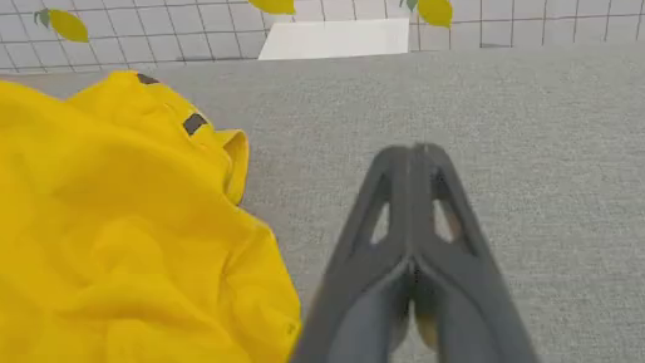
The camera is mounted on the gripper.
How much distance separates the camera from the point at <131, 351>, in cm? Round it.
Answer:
23 cm
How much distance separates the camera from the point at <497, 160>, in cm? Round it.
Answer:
32 cm
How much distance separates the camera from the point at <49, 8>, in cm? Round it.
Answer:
101 cm
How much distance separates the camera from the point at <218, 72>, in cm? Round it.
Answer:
46 cm
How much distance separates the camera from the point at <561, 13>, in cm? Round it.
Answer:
90 cm
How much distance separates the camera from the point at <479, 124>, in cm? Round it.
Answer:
35 cm
